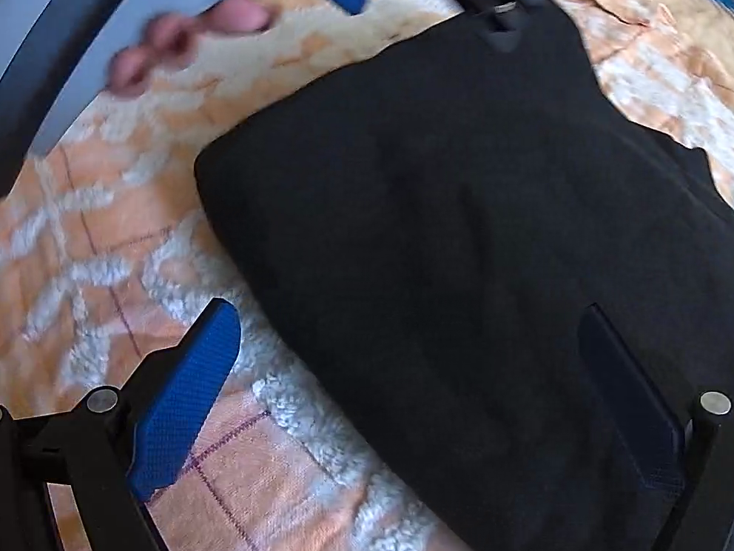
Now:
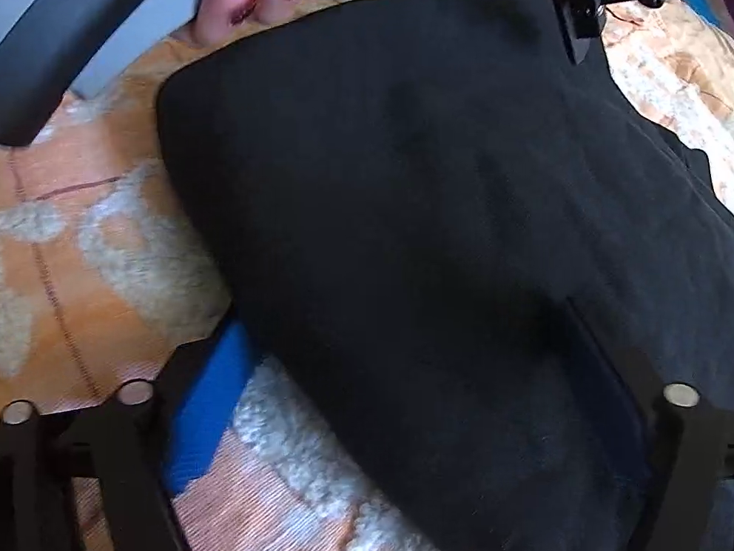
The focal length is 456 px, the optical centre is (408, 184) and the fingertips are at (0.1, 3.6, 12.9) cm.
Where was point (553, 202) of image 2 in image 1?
[527, 224]
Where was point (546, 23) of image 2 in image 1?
[522, 50]
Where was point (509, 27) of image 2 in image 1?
[489, 66]
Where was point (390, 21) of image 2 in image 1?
[377, 80]
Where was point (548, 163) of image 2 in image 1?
[523, 188]
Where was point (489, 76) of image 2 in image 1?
[470, 115]
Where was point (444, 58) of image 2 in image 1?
[427, 106]
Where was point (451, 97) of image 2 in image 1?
[433, 138]
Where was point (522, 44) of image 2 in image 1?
[500, 74]
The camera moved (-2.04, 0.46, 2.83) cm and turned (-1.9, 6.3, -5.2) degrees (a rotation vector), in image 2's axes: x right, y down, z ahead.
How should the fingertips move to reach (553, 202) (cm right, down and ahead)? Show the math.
In image 1: (527, 224)
Lens distortion: small
Corrected for the turn = (527, 224) rotated by (1.9, -6.3, 5.2) degrees = (471, 216)
Shift in x = 471 - 553 = -82 px
Pixels from centre = 471 - 408 = 63 px
Depth = (focal length · move right - pixels from centre · move ahead) / shift = (456 · (-2.04) - 63 · 2.83) / (-82) = (-930.24 - 178.29) / (-82) = -1108.53 / (-82) = 13.5 cm
Right of the camera ≈ 4.5 cm
Down from the camera ≈ 0.6 cm
Offset = (right, down, depth) - fingertips = (4.5, 0.6, 13.5) - (0.1, 3.6, 12.9) = (4.4, -3.0, 0.6) cm
Would the fingertips close on that exact spot? no
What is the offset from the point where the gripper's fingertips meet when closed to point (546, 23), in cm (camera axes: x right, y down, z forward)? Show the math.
In image 1: (522, 50)
Lens distortion: large, but it has little effect on this depth
Corrected for the turn = (522, 50) rotated by (1.9, -6.3, 5.2) degrees = (483, 45)
Shift in x = 483 - 546 = -63 px
Pixels from centre = 483 - 408 = 75 px
Depth = (focal length · move right - pixels from centre · move ahead) / shift = (456 · (-2.04) - 75 · 2.83) / (-63) = (-930.24 - 212.25) / (-63) = -1142.49 / (-63) = 18.1 cm
Right of the camera ≈ 5.9 cm
Down from the camera ≈ -6.9 cm
Offset = (right, down, depth) - fingertips = (5.9, -6.9, 18.1) - (0.1, 3.6, 12.9) = (5.8, -10.5, 5.2) cm
Would the fingertips close on that exact spot? no
